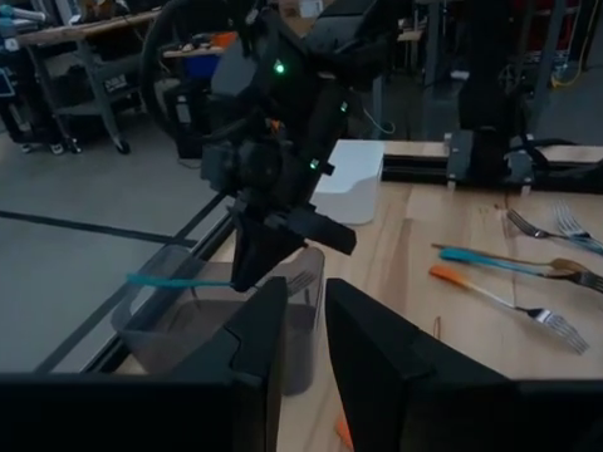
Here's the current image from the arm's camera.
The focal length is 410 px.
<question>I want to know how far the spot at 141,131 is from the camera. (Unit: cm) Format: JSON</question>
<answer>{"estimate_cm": 380.4}</answer>
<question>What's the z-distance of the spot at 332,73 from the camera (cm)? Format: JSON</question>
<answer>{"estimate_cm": 36.5}</answer>
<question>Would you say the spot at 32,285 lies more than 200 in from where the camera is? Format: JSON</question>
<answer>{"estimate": false}</answer>
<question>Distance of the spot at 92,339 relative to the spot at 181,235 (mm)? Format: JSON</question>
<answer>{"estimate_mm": 773}</answer>
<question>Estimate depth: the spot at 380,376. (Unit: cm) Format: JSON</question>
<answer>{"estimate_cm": 6.9}</answer>
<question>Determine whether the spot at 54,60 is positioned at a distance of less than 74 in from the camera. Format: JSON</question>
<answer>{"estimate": false}</answer>
